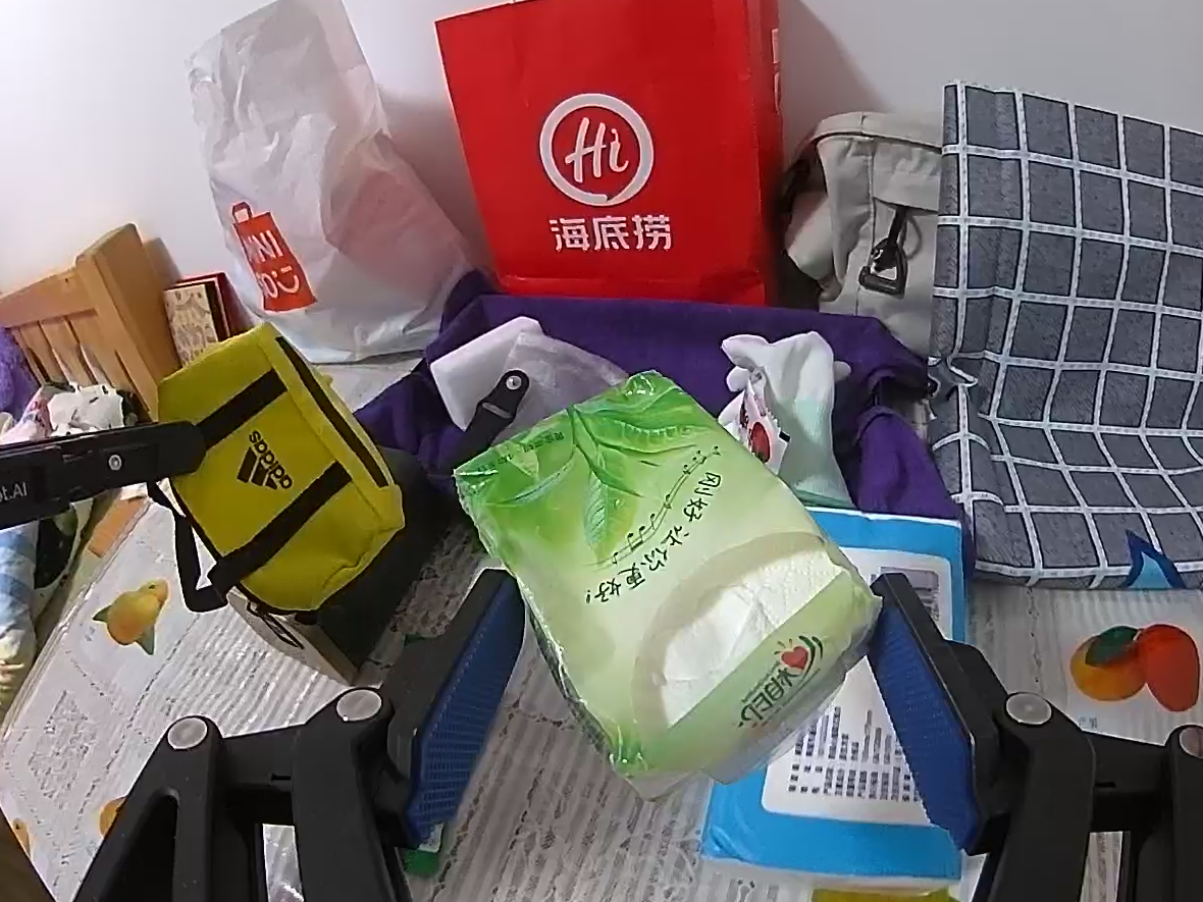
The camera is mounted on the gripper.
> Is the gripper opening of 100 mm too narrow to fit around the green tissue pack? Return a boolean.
False
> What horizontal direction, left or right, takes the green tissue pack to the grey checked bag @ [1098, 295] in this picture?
Right
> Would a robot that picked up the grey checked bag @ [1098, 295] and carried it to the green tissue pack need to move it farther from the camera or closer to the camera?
Closer
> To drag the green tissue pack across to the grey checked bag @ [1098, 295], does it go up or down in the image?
Up
